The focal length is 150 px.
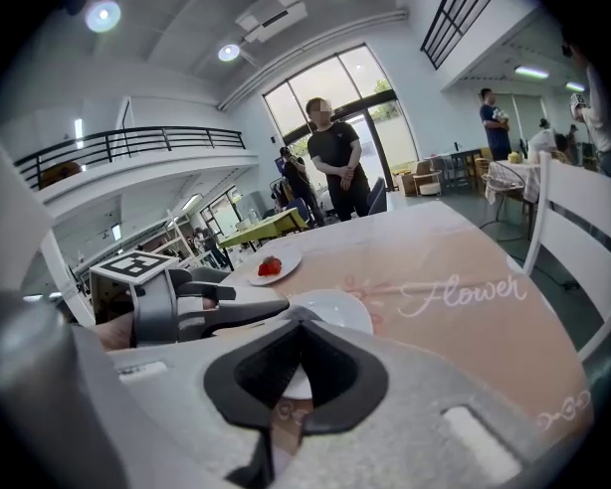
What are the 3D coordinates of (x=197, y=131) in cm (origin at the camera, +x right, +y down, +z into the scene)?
(-266.2, -281.7, 270.1)

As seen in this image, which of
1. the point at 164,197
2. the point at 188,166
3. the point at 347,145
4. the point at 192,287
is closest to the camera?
the point at 192,287

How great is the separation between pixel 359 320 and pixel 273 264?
9.54 inches

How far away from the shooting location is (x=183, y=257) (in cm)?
235.2

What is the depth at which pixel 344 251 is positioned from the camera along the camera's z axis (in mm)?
327

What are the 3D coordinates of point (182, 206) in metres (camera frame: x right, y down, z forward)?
(-4.088, -1.285, 4.078)

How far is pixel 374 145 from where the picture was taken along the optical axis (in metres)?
3.31

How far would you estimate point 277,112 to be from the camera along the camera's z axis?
342.5cm

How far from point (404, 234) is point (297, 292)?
0.25m

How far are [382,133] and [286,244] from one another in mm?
4324

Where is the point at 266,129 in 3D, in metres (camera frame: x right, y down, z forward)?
(-1.121, -3.336, 3.649)

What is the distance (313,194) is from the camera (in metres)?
2.79

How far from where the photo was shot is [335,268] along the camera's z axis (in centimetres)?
28.5

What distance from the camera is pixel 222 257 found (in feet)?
12.52

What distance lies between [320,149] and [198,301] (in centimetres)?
141.8

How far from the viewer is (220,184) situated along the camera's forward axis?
4.57 metres

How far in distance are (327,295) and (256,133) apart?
5152 millimetres

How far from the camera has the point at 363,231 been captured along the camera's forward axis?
0.38 m

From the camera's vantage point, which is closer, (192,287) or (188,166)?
(192,287)

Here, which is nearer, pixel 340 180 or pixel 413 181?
pixel 340 180

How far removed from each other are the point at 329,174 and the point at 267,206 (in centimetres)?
386.4

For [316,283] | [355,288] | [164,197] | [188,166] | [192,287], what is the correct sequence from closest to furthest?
[192,287], [355,288], [316,283], [188,166], [164,197]

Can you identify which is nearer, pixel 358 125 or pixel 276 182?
pixel 358 125
